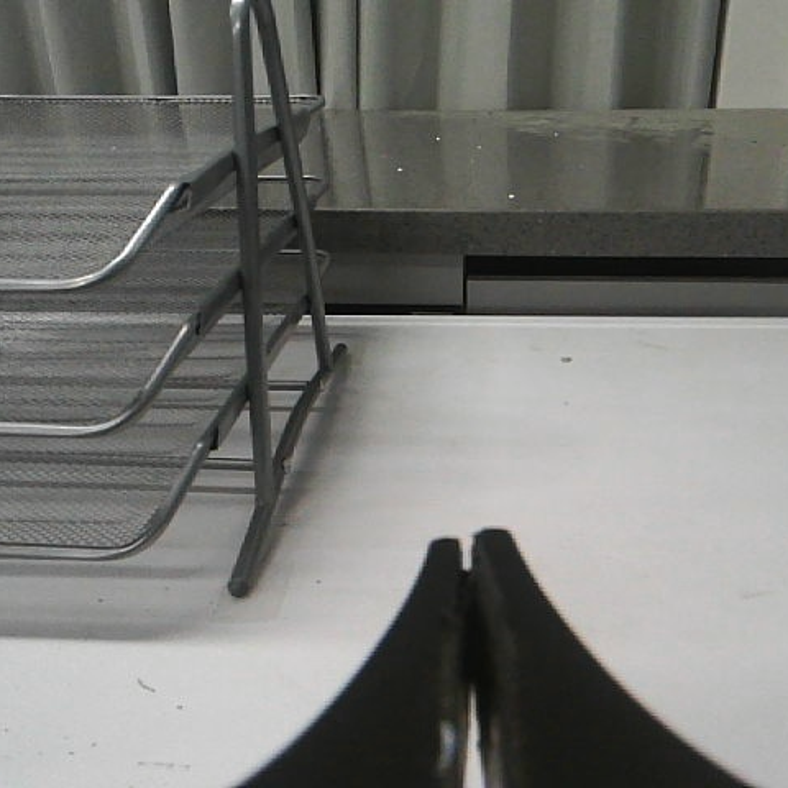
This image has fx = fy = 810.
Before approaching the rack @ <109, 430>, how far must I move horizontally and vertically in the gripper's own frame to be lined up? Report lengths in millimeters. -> Left 147 millimetres and down 65 millimetres
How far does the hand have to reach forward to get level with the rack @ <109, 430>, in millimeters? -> 200 millimetres
